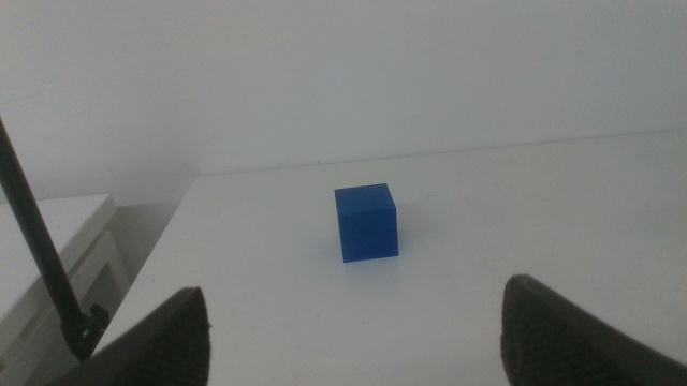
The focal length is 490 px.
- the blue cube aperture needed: 51 millimeters
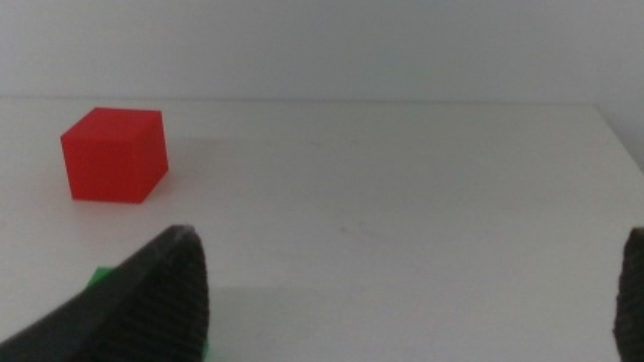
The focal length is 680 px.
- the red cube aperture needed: 72 millimeters
